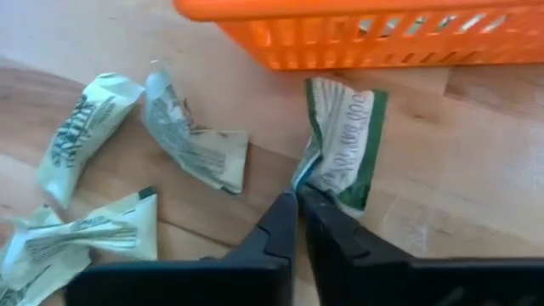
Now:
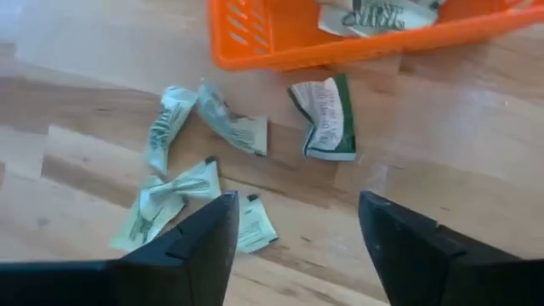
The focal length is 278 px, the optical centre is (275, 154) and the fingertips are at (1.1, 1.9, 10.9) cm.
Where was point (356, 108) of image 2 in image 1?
[384, 138]
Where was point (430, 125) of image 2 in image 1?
[490, 173]
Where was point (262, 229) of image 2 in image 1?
out of view
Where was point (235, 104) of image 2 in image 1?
[203, 114]
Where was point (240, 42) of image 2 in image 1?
out of view
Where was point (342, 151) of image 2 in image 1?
[347, 203]
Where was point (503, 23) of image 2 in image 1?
out of view
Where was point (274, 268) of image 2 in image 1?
out of view
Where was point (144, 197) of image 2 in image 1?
[17, 246]
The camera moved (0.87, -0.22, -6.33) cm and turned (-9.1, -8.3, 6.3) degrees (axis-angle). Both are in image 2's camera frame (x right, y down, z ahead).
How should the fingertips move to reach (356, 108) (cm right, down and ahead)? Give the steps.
Same point in image 1: (384, 138)
Lens distortion: small
Corrected for the turn = (384, 138) rotated by (9.1, 8.3, -6.3) degrees = (432, 74)
Parallax in x = 432 − 356 = 76 px
Pixels from centre = 432 − 275 = 157 px
Depth = (focal length × move right − pixels from centre × move ahead) ÷ parallax = (278 × 0.87 − 157 × (-6.33)) ÷ 76 = (241.86 − (-993.81)) ÷ 76 = 1235.67 ÷ 76 = 16.3 cm
Right of the camera = (x − centre x) × depth ÷ focal length = (356 − 275) × 16.3 ÷ 278 = 4.7 cm
Down from the camera = (y − centre y) × depth ÷ focal length = (108 − 154) × 16.3 ÷ 278 = -2.7 cm
From the fingertips = (right, down, depth) − fingertips = (4.7, -2.7, 16.3) − (1.1, 1.9, 10.9) = (3.6, -4.6, 5.4) cm
Is that point where the fingertips would close? no
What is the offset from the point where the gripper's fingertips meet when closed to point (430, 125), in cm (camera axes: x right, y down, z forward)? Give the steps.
Same point in image 1: (490, 173)
Lens distortion: small
Corrected for the turn = (490, 173) rotated by (9.1, 8.3, -6.3) degrees = (564, 99)
Parallax in x = 564 − 430 = 134 px
Pixels from centre = 564 − 275 = 289 px
Depth = (focal length × move right − pixels from centre × move ahead) ÷ parallax = (278 × 0.87 − 289 × (-6.33)) ÷ 134 = (241.86 − (-1829.37)) ÷ 134 = 2071.23 ÷ 134 = 15.5 cm
Right of the camera = (x − centre x) × depth ÷ focal length = (430 − 275) × 15.5 ÷ 278 = 8.6 cm
Down from the camera = (y − centre y) × depth ÷ focal length = (125 − 154) × 15.5 ÷ 278 = -1.6 cm
From the fingertips = (right, down, depth) − fingertips = (8.6, -1.6, 15.5) − (1.1, 1.9, 10.9) = (7.5, -3.5, 4.6) cm
Is that point where the fingertips would close? no
